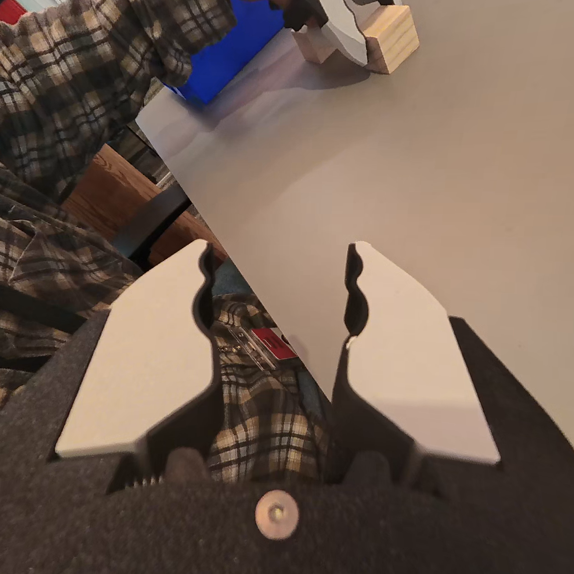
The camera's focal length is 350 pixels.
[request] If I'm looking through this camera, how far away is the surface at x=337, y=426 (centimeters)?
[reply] Approx. 8.2 cm
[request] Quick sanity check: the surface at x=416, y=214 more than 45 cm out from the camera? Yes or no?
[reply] No
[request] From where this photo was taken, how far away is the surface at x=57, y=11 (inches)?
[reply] Approx. 13.1 in
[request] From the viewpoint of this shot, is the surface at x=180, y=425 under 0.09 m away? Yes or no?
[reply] Yes
